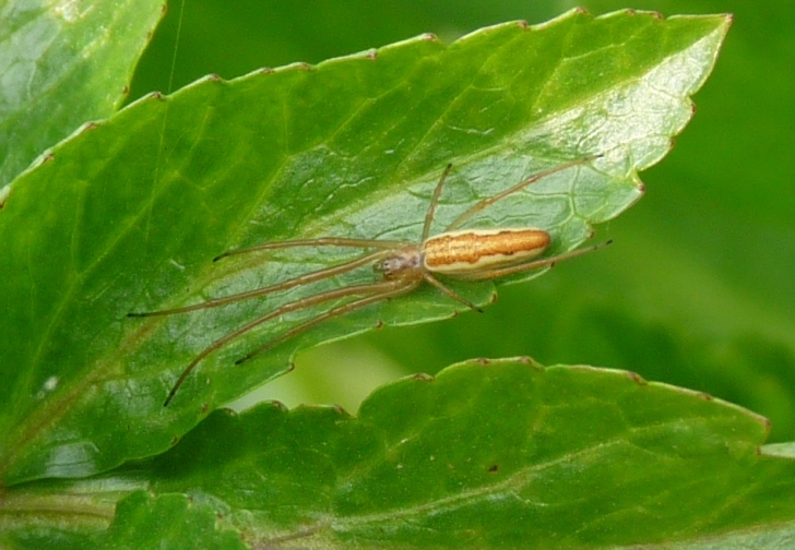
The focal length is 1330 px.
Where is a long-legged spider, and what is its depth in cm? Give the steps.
Location: (396, 267)
Opposite edges: (131, 313), (606, 241)
Span in the image = √((606 - 131)² + (313 - 241)²) = 480 px
Real span ≈ 2.7 cm
Distance = focal length × real span / span in the image = 1330 × 2.7 / 480 = 7.5 cm
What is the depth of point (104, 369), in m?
0.068
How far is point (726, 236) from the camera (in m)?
0.103
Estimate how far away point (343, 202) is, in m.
0.068
